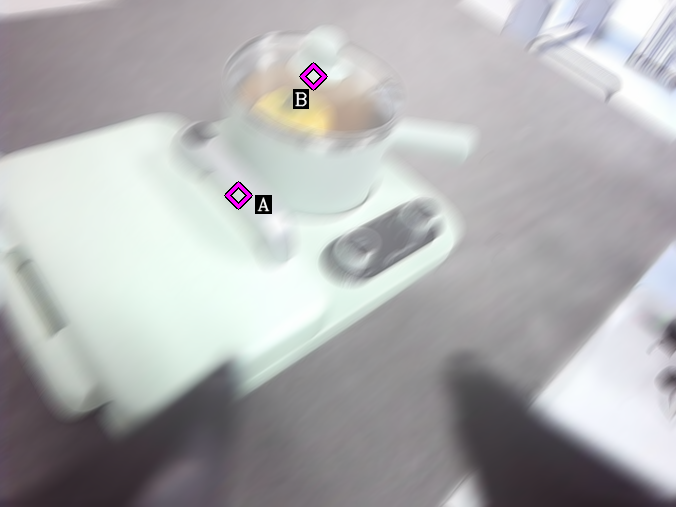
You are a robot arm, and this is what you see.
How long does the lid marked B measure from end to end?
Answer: 152 mm.
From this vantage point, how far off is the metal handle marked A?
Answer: 350 mm.
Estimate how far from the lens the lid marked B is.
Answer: 397 mm.
